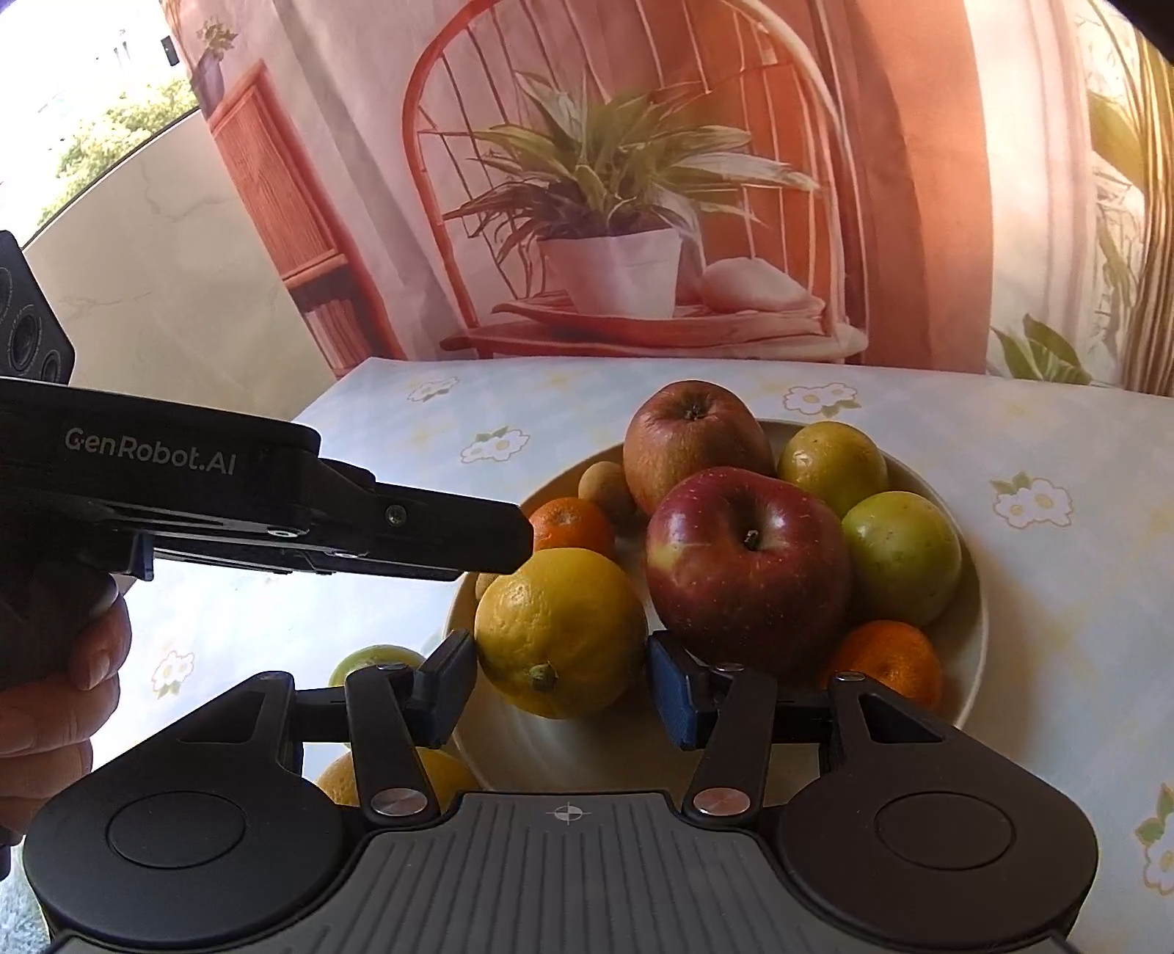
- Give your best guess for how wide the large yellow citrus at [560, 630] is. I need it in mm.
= 42
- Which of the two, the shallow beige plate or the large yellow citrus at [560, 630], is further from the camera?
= shallow beige plate
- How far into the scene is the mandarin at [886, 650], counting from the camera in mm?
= 130
